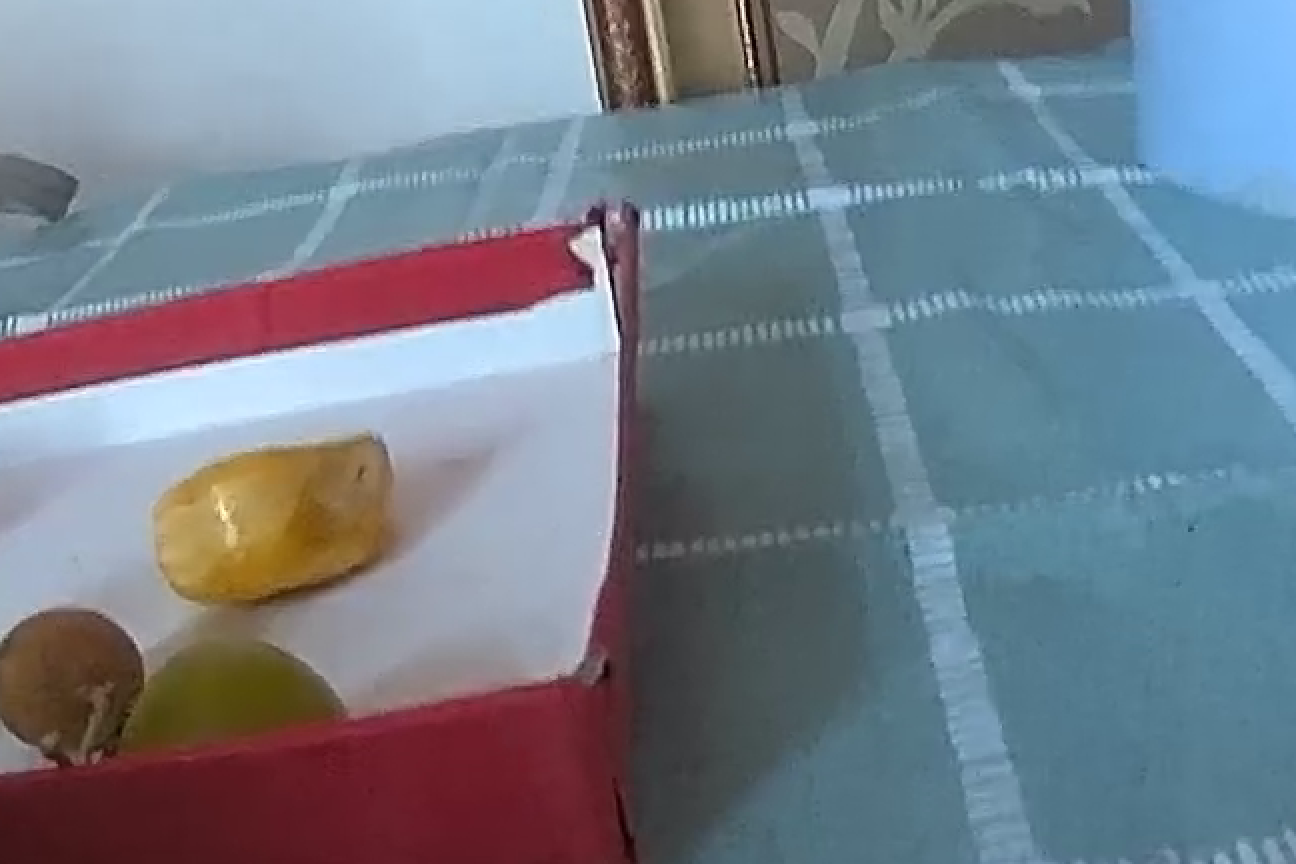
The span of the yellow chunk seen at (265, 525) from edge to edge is 3 centimeters.
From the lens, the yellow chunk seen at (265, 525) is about 27 centimeters away.
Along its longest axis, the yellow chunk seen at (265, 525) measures 5 centimeters.
